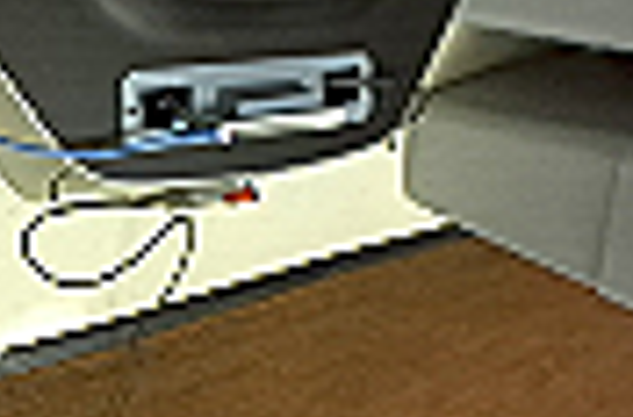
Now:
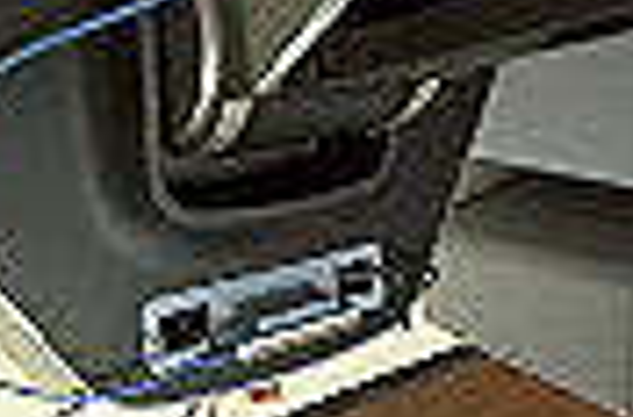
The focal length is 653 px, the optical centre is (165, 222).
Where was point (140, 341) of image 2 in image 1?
[118, 113]
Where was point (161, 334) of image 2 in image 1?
[141, 106]
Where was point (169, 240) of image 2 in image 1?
[154, 3]
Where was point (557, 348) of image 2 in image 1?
[533, 220]
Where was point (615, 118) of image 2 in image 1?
out of view
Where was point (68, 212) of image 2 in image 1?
out of view
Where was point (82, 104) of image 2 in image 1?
out of view
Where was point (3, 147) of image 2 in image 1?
out of view
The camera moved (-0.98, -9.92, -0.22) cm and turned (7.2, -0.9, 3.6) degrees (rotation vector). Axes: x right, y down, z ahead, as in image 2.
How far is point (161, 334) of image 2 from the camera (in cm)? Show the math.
Match in image 1: (141, 106)
Lens distortion: small
With the camera's turn undone = (141, 106) rotated by (-7.2, 0.9, -3.6) degrees = (147, 191)
Parallax in y = 191 - 334 = -143 px
Pixels from centre = 191 - 222 = -31 px
Depth = (focal length · move down - pixels from centre · move ahead) / parallax = (653 · (-9.92) - (-31) · (-0.22)) / (-143) = (-6477.76 - 6.82) / (-143) = -6484.58 / (-143) = 45.3 cm
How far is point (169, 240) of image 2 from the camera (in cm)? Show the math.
Match in image 1: (154, 3)
Lens distortion: small
With the camera's turn undone = (154, 3) rotated by (-7.2, 0.9, -3.6) degrees = (154, 92)
Parallax in y = 92 - 240 = -148 px
Pixels from centre = 92 - 222 = -130 px
Depth = (focal length · move down - pixels from centre · move ahead) / parallax = (653 · (-9.92) - (-130) · (-0.22)) / (-148) = (-6477.76 - 28.6) / (-148) = -6506.36 / (-148) = 44.0 cm
